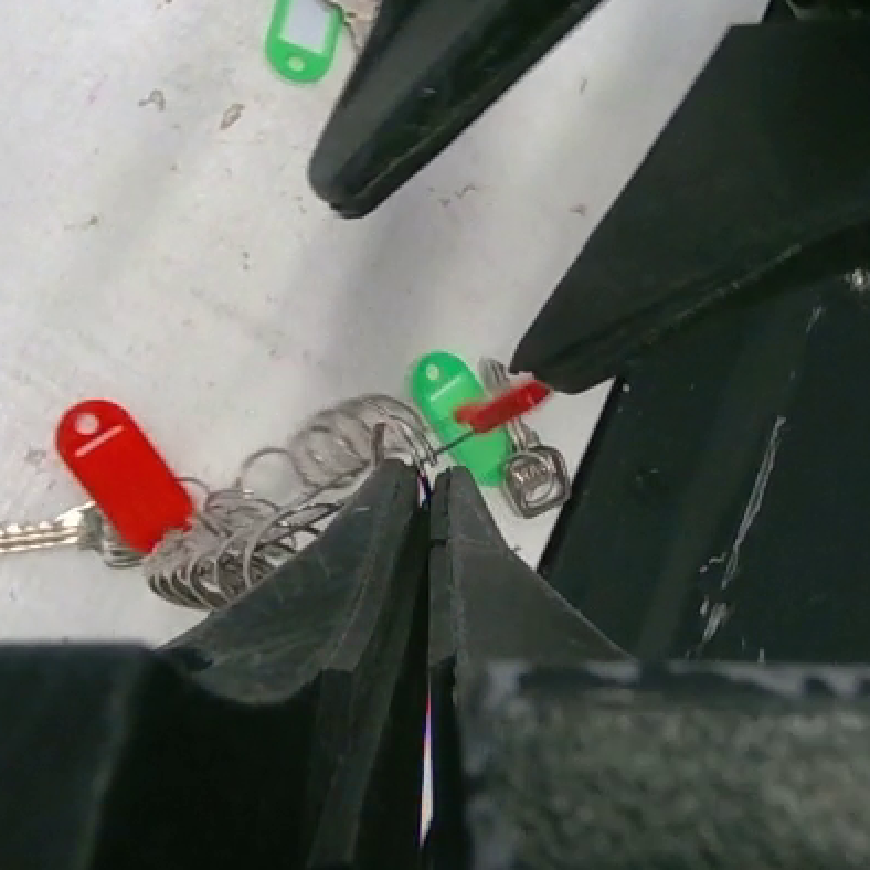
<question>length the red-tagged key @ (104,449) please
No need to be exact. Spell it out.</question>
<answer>four centimetres</answer>
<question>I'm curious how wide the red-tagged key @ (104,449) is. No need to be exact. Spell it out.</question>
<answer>two centimetres</answer>
